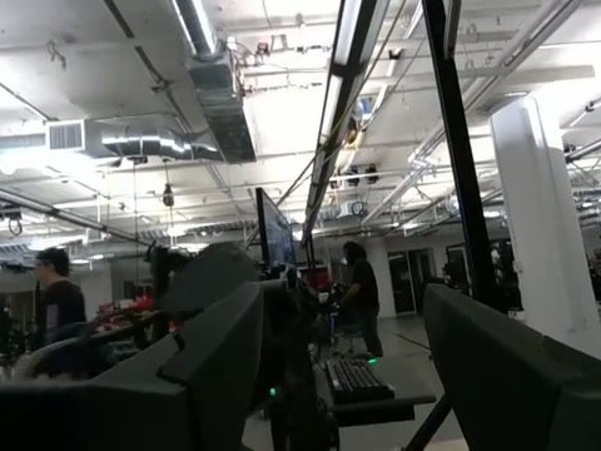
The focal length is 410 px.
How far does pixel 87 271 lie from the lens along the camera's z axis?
548.0 cm

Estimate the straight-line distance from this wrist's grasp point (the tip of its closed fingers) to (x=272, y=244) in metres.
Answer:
1.12

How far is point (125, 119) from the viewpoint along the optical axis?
11.966ft

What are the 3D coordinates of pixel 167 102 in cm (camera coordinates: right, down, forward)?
(-118.7, -109.8, 363.1)

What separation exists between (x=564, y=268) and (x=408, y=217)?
2542mm

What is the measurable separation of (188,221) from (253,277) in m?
5.66

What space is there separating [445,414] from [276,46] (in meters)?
2.87

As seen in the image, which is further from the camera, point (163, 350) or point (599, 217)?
point (599, 217)

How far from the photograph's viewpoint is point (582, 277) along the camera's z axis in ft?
11.17

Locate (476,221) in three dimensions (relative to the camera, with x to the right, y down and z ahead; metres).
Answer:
(0.321, -0.008, 0.734)

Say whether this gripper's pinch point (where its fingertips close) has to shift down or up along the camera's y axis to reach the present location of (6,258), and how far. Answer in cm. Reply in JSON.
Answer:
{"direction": "down", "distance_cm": 41.6}

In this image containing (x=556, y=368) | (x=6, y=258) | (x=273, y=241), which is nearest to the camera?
(x=556, y=368)

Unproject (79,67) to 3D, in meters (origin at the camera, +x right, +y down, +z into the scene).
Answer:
(-1.695, -1.215, 3.125)

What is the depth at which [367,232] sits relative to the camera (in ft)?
18.92

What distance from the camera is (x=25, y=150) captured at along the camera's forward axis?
140.44 inches

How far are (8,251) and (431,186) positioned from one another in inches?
229.84

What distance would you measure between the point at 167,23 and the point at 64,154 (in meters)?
1.58

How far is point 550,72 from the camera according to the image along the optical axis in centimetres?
373.3

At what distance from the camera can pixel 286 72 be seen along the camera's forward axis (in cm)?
327.0

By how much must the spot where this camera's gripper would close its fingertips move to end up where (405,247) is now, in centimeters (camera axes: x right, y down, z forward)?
(145.8, 28.8, 557.1)

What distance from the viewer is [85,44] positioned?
9.595ft

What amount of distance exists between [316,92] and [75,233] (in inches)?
157.43

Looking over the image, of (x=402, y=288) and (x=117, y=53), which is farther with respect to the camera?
(x=402, y=288)

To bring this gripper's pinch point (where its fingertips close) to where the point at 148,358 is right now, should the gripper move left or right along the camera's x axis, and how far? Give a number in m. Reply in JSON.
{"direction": "left", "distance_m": 0.036}

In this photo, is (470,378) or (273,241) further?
(273,241)

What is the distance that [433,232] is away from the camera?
5.71 meters

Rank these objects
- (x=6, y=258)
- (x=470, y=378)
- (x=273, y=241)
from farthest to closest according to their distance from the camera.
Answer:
(x=6, y=258)
(x=273, y=241)
(x=470, y=378)
